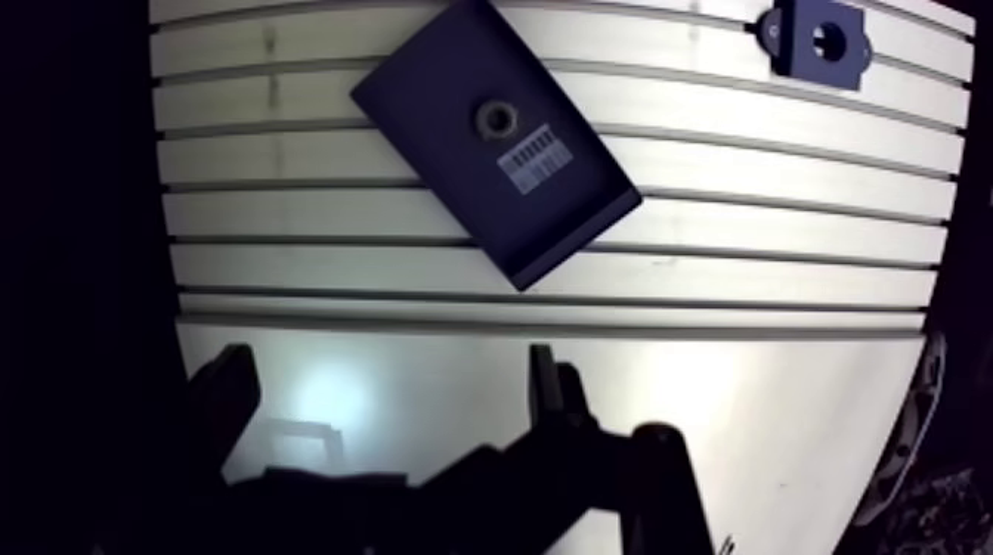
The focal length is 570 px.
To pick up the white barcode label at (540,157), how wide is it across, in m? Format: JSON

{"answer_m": 0.049}

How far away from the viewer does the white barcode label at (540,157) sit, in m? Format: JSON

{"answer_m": 0.441}

